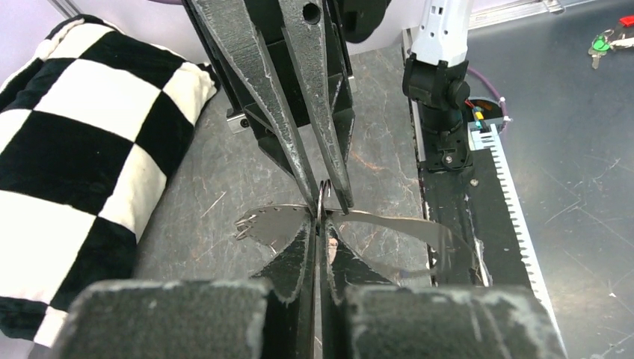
* **camera proximity the spot at pixel (284, 259) vs the spot at pixel (41, 74):** The spot at pixel (284, 259).
* **closer to camera (the spot at pixel (166, 170) vs the spot at pixel (209, 69)):** The spot at pixel (166, 170).
* **the spot at pixel (454, 191) depth estimate:** 496 millimeters.
* **Euclidean distance the spot at pixel (166, 170) to the spot at pixel (41, 74):** 272 millimeters.
* **the spot at pixel (133, 233) z distance from camera:** 568 millimeters.
